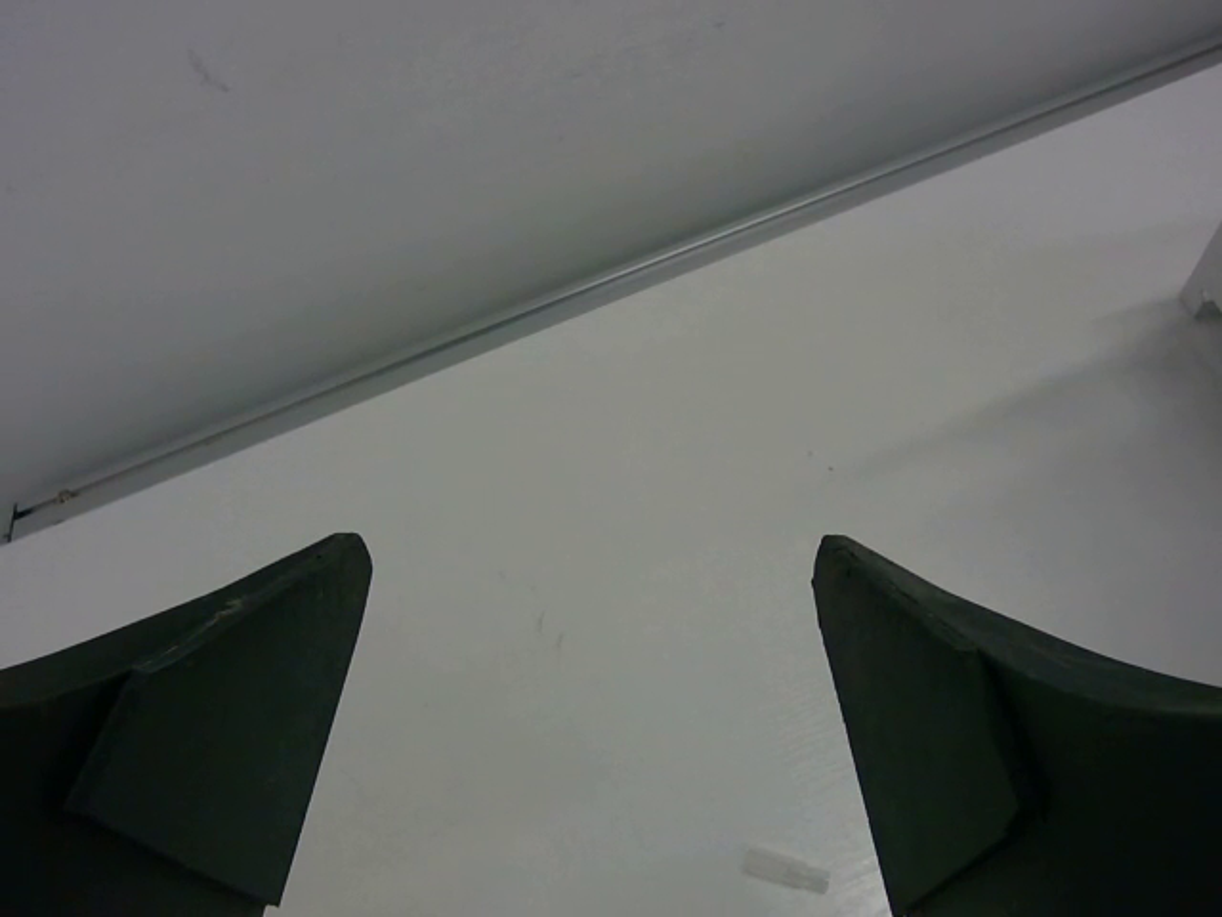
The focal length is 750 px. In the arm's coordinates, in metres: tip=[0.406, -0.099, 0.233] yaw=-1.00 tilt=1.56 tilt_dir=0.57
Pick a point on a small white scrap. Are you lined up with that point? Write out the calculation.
Small white scrap: at (760, 864)
Spot straight below the gripper: (702, 827)
Error right in the picture ≈ 0.024 m
Error up in the picture ≈ -0.015 m
Picture right, in the arm's axes = (cos(yaw), sin(yaw)) = (cos(-1.00), sin(-1.00)) = (0.540, -0.841)
Picture up, in the arm's axes = (-sin(yaw), cos(yaw)) = (0.841, 0.540)
Move = error right × picture right + error up × picture up = 0.024 × (0.540, -0.841) + (-0.015) × (0.841, 0.540) = (0.000, -0.028) m
Target = tip + move = (0.406, -0.099) + (0.000, -0.028) = (0.406, -0.127) m
Length of the move = √(0.000² + (-0.028)²) = 0.028 m
Lined up (within 0.02 m)? 0.028 ≥ 0.02, so no
